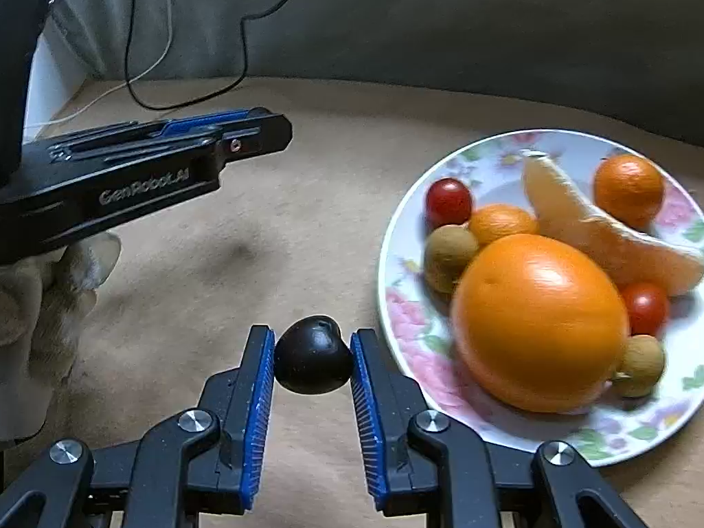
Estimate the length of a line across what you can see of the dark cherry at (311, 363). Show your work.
True size ≈ 2.2 cm
Endpoints: (293, 323), (326, 393)
Size in the image = √((326 − 293)² + (393 − 323)²) = 77 px
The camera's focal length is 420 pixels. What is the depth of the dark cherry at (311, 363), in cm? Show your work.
Distance = focal length × true size ÷ size in the image = 420 × 2.2 ÷ 77 = 12.0 cm
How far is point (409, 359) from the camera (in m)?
0.16
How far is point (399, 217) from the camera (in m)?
0.21
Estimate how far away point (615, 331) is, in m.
0.12
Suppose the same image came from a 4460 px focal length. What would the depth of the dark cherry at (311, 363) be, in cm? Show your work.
Distance = focal length × true size ÷ size in the image = 4460 × 2.2 ÷ 77 = 127.4 cm
